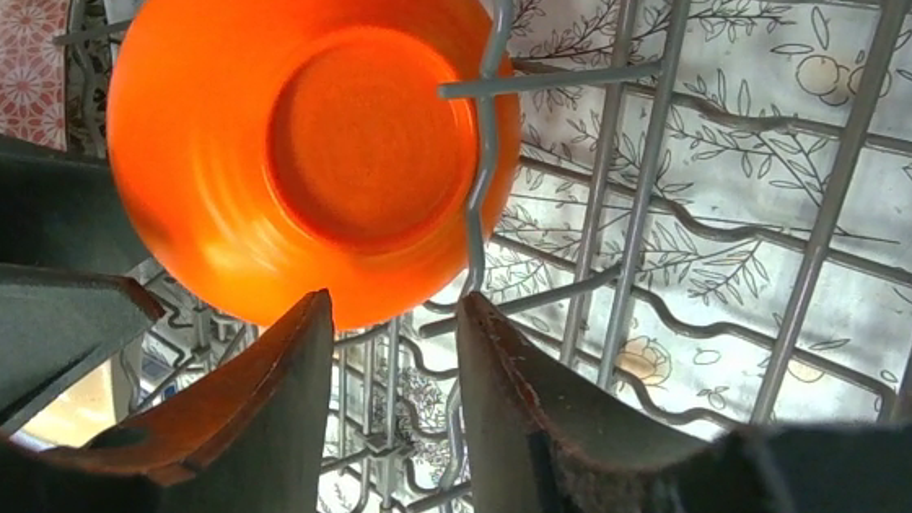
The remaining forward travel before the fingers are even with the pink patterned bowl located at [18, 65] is 12 cm.
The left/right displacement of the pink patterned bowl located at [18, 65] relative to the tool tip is 14 cm left.
